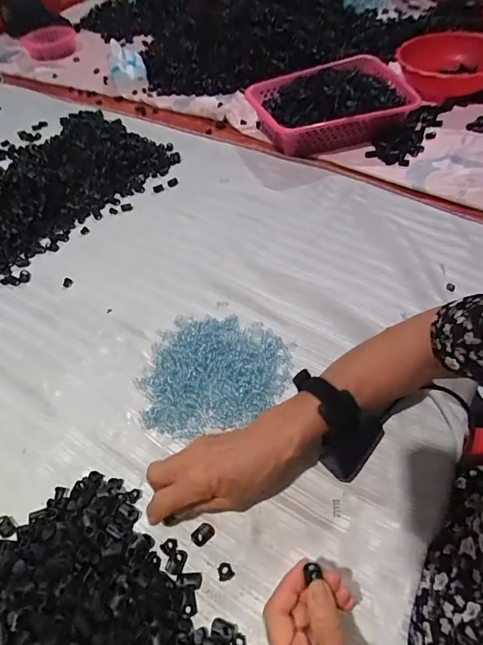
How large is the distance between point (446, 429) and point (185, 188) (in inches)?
22.97

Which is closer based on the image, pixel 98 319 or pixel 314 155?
pixel 98 319

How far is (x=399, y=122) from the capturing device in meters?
0.82

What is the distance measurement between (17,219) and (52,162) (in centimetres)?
17.0

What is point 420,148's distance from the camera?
0.82m

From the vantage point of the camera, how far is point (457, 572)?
0.31 m

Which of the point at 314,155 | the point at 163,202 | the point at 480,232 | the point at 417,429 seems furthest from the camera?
the point at 314,155

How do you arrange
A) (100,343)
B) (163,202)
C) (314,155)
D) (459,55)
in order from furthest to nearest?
(459,55) → (314,155) → (163,202) → (100,343)

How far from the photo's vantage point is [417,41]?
39.48 inches

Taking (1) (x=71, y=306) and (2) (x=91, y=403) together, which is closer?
(2) (x=91, y=403)

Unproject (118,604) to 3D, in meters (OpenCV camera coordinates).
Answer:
(-0.103, 0.235, 0.327)

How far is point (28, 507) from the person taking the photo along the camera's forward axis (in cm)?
40.5

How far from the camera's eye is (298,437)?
355 mm

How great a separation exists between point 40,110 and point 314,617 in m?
1.13

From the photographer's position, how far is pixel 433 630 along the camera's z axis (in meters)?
0.30

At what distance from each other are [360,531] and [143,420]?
10.03 inches

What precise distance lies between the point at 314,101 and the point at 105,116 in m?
0.52

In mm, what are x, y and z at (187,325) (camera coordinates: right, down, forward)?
(-74, 4, 531)

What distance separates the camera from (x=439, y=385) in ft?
1.45

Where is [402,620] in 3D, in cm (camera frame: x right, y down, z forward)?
(13.2, 24.2, 31.9)

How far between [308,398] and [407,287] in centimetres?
28.5

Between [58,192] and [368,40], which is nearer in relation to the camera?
[58,192]

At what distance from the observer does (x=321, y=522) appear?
0.38 metres
